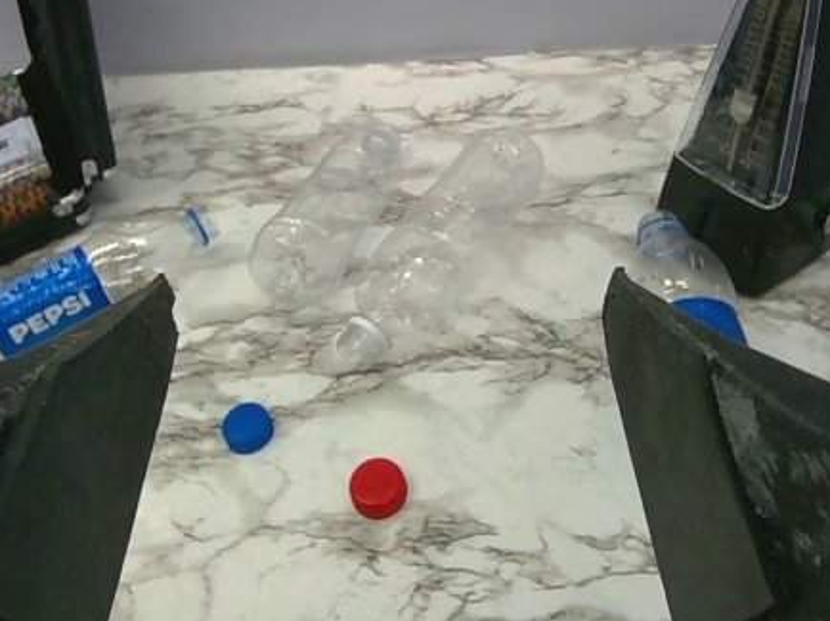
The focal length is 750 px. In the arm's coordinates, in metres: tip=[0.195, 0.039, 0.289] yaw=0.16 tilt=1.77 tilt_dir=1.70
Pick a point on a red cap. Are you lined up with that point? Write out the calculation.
Red cap: at (377, 484)
Where the gripper would land if lowered vertically: below the picture
Error right in the picture ~ -0.056 m
Error up in the picture ~ 0.122 m
Picture right, in the arm's axes = (cos(yaw), sin(yaw)) = (cos(0.16), sin(0.16)) = (0.987, 0.159)
Picture up, in the arm's axes = (-sin(yaw), cos(yaw)) = (-0.159, 0.987)
Move = error right * picture right + error up * picture up = -0.056 * (0.987, 0.159) + 0.122 * (-0.159, 0.987) = (-0.075, 0.112) m
Goal = tip + move = (0.195, 0.039) + (-0.075, 0.112) = (0.120, 0.151) m
Distance to move = sqrt((-0.075)**2 + 0.112**2) = 0.135 m
Lined up (within 0.02 m)? 0.135 >= 0.02, so no
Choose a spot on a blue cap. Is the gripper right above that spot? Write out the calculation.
Blue cap: at (249, 425)
Where the gripper would land if lowered vertically: below the picture
Error right in the picture ~ -0.137 m
Error up in the picture ~ 0.168 m
Picture right, in the arm's axes = (cos(yaw), sin(yaw)) = (cos(0.16), sin(0.16)) = (0.987, 0.159)
Picture up, in the arm's axes = (-sin(yaw), cos(yaw)) = (-0.159, 0.987)
Move = error right * picture right + error up * picture up = -0.137 * (0.987, 0.159) + 0.168 * (-0.159, 0.987) = (-0.162, 0.144) m
Goal = tip + move = (0.195, 0.039) + (-0.162, 0.144) = (0.033, 0.183) m
Distance to move = sqrt((-0.162)**2 + 0.144**2) = 0.217 m
Lined up (within 0.02 m)? 0.217 >= 0.02, so no
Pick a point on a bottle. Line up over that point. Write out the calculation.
Bottle: at (305, 245)
Where the gripper would land if lowered vertically: below the picture
Error right in the picture ~ -0.104 m
Error up in the picture ~ 0.277 m
Picture right, in the arm's axes = (cos(yaw), sin(yaw)) = (cos(0.16), sin(0.16)) = (0.987, 0.159)
Picture up, in the arm's axes = (-sin(yaw), cos(yaw)) = (-0.159, 0.987)
Move = error right * picture right + error up * picture up = -0.104 * (0.987, 0.159) + 0.277 * (-0.159, 0.987) = (-0.147, 0.257) m
Goal = tip + move = (0.195, 0.039) + (-0.147, 0.257) = (0.048, 0.296) m
Distance to move = sqrt((-0.147)**2 + 0.257**2) = 0.296 m
Lined up before moving (within 0.02 m)? 0.296 >= 0.02, so no
